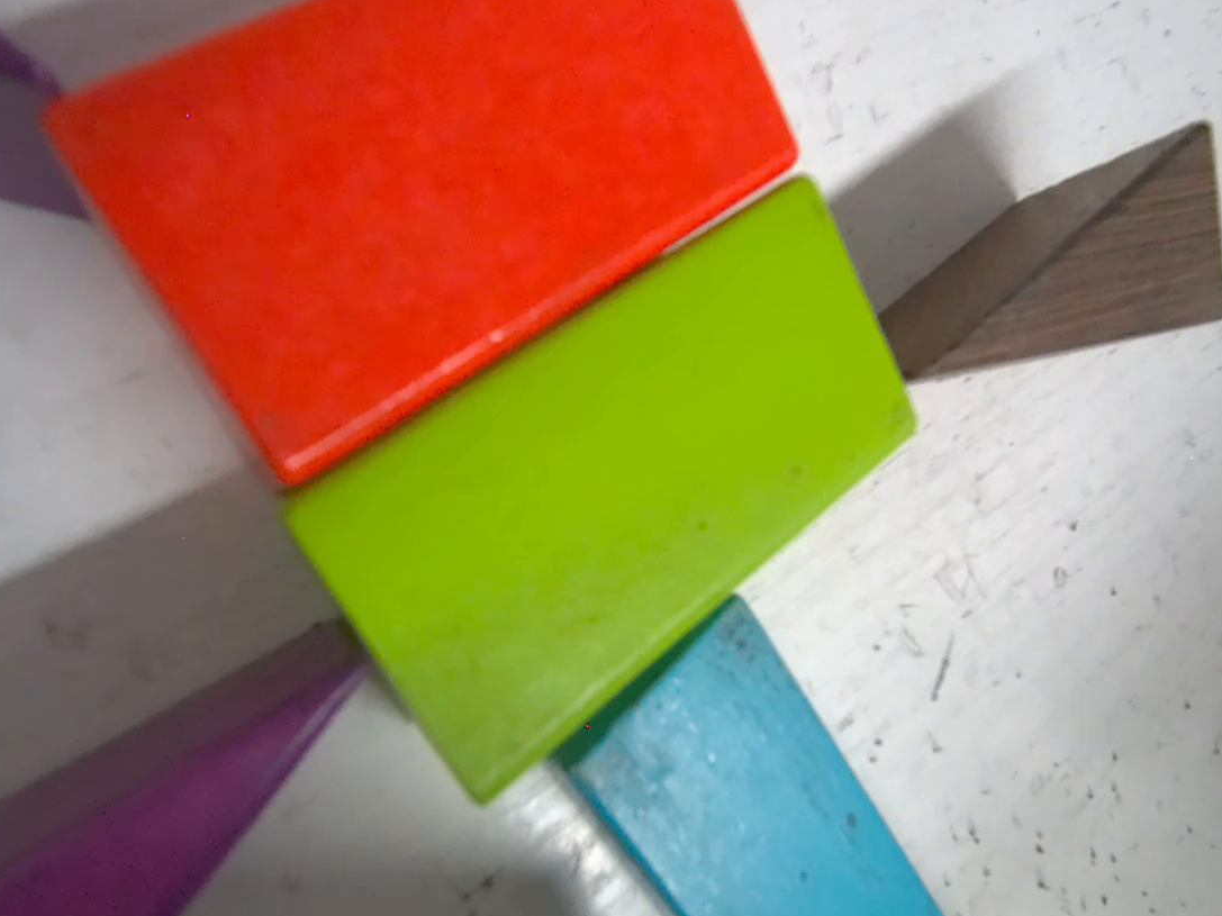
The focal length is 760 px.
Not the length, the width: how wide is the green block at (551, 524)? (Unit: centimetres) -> approximately 2.9 centimetres
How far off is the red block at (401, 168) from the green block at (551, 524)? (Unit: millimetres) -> approximately 30 millimetres
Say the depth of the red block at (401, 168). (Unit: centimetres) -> approximately 6.1 centimetres
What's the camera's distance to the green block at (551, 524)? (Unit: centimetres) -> approximately 6.7 centimetres
